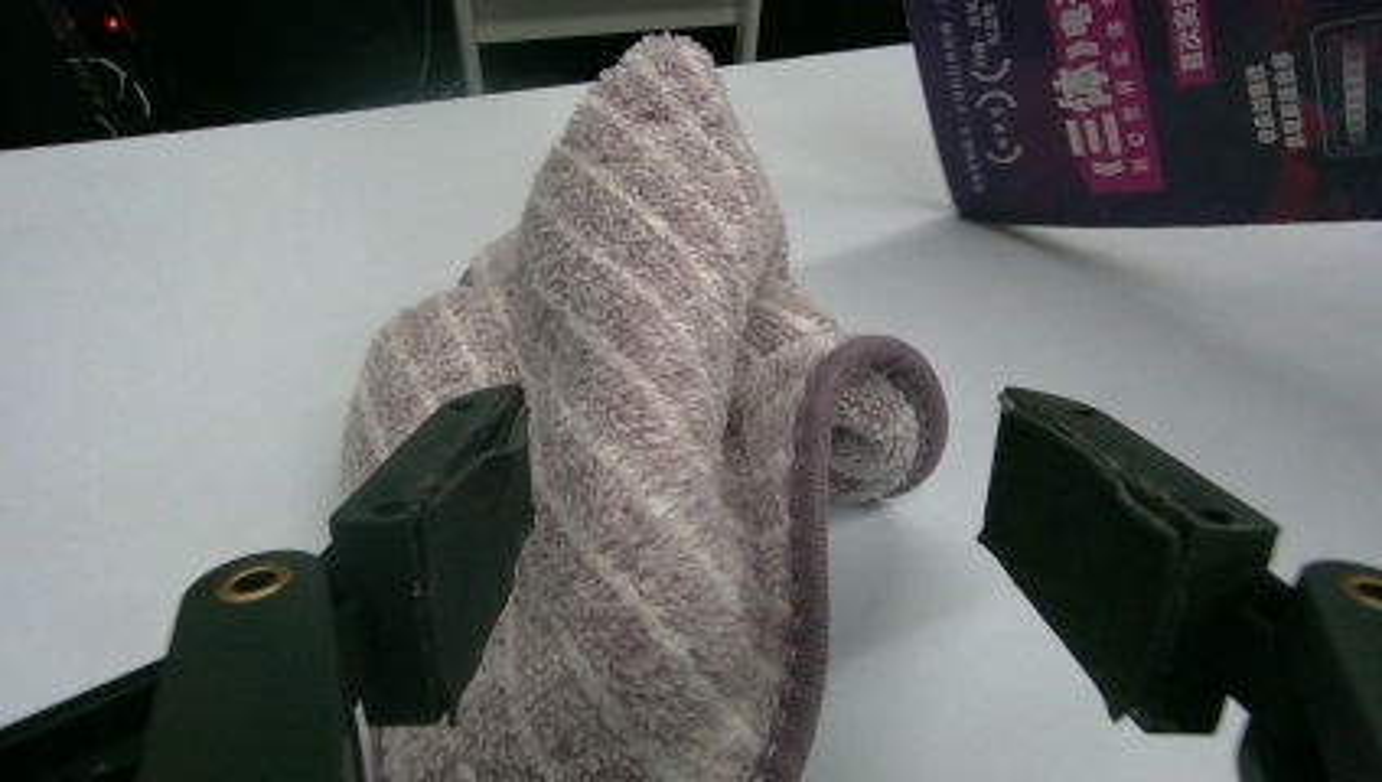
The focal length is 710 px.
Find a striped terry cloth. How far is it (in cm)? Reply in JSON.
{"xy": [653, 405], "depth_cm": 13.4}
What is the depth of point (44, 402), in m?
0.208
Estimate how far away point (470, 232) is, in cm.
29.0
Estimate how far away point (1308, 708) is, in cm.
5.6
